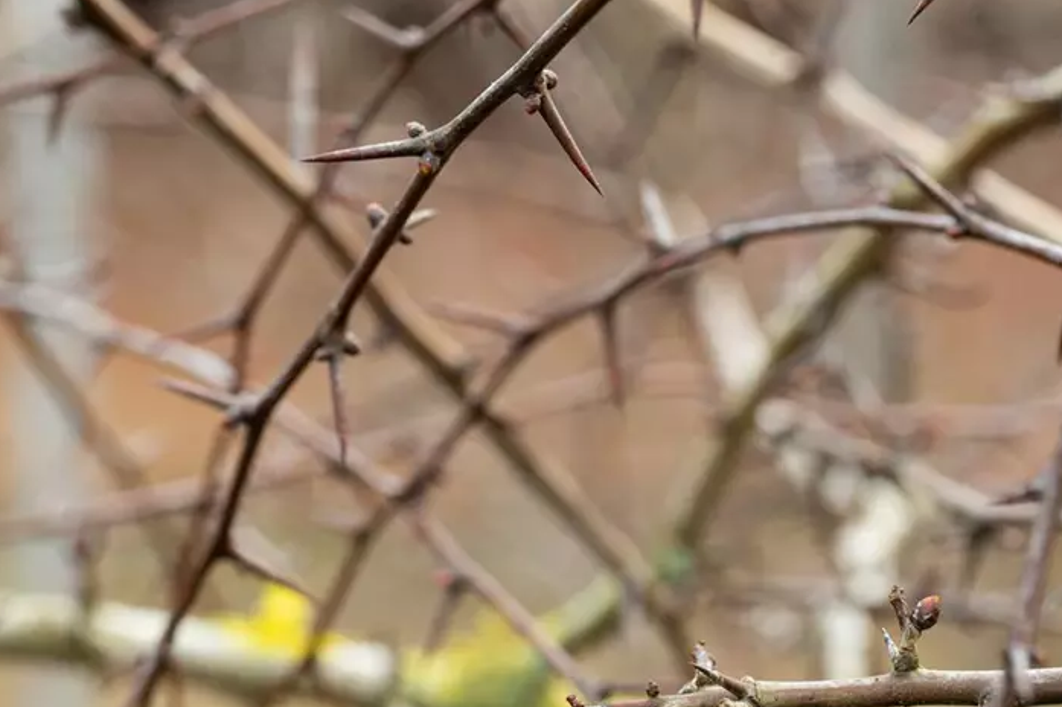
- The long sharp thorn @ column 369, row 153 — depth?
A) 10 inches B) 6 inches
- A
